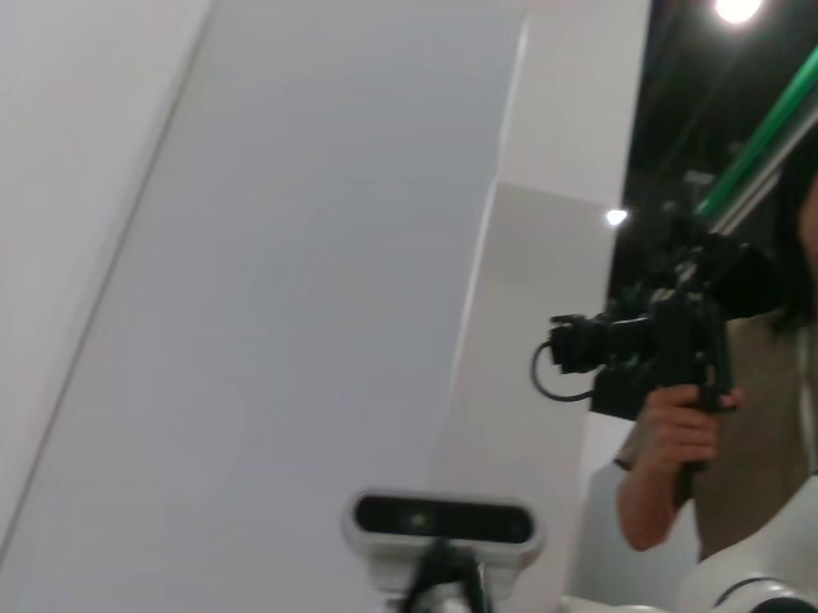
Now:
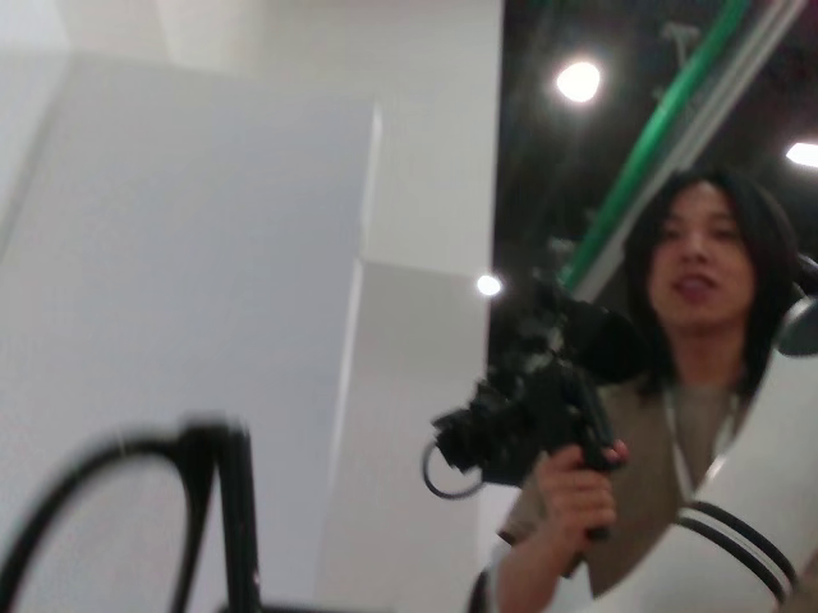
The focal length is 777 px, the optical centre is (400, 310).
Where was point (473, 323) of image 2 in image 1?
[599, 253]
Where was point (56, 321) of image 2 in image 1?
[211, 217]
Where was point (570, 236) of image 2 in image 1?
[710, 169]
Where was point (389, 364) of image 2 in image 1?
[508, 288]
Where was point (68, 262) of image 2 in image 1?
[223, 163]
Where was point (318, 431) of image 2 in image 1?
[444, 339]
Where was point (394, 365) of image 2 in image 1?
[513, 290]
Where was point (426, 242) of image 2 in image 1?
[557, 166]
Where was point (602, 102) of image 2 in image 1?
[762, 26]
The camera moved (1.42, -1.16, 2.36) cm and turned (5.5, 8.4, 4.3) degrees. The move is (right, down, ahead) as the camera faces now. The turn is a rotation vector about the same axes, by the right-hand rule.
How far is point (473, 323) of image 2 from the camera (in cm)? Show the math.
Same point in image 1: (599, 253)
Lens distortion: small
With the camera's turn undone = (599, 253) rotated by (-5.5, -8.4, -4.3) degrees = (479, 318)
Shift in x = 479 - 473 = 6 px, too small to triangulate
Depth ~ 180.5 cm
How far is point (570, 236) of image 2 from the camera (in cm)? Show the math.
Same point in image 1: (710, 169)
Lens distortion: small
With the camera's turn undone = (710, 169) rotated by (-5.5, -8.4, -4.3) degrees = (573, 232)
Shift in y = 232 - 236 = -4 px, too small to triangulate
Depth ~ 424.0 cm
